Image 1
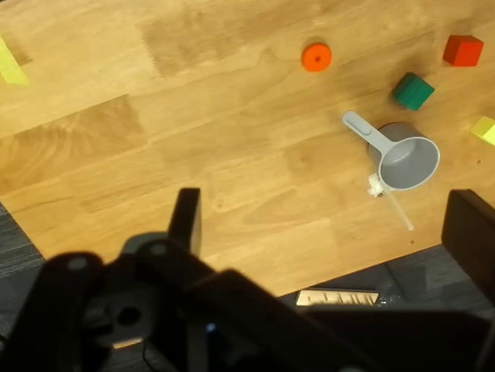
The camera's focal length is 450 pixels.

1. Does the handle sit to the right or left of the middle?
right
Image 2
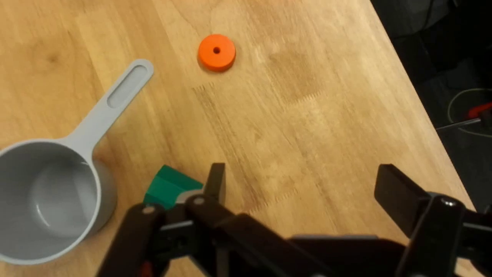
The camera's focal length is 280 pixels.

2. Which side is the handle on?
left
